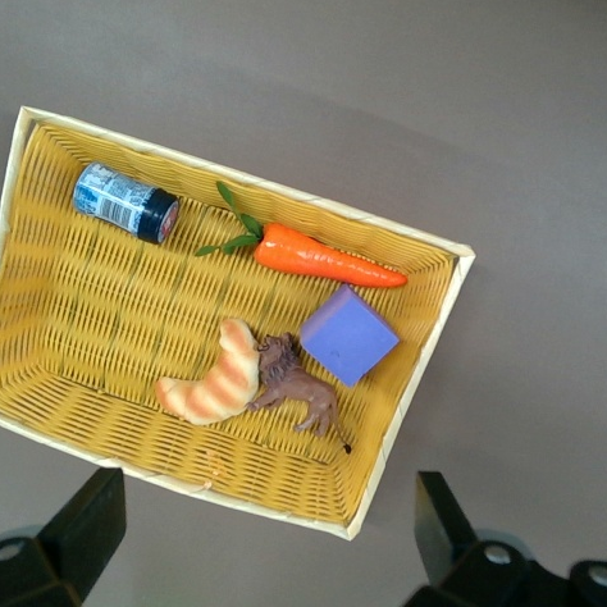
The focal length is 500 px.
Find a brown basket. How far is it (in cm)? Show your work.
Position in the image: (92, 313)
Edge pixels: (151, 481), (249, 177)
Apparent span = sqrt((249 - 151)^2 + (481 - 177)^2) = 319 px
Real span ≈ 28.6 cm
Distance = focal length * real span / apparent span = 500 * 28.6 / 319 = 44.8 cm
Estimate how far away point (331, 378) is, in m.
0.49
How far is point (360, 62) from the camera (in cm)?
44.5
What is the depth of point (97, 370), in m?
0.50
